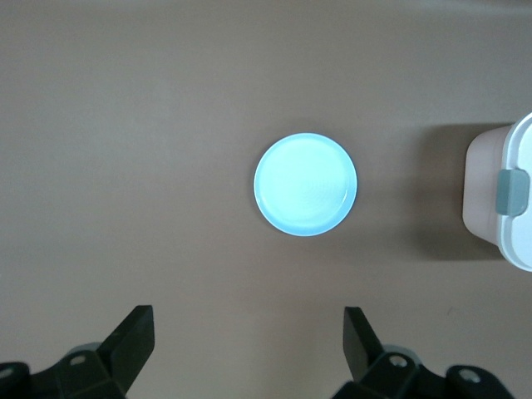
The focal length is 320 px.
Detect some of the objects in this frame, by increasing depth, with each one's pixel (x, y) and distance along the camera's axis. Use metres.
1. white plastic food container: [497, 209], 0.461 m
2. light blue plate: [306, 184], 0.598 m

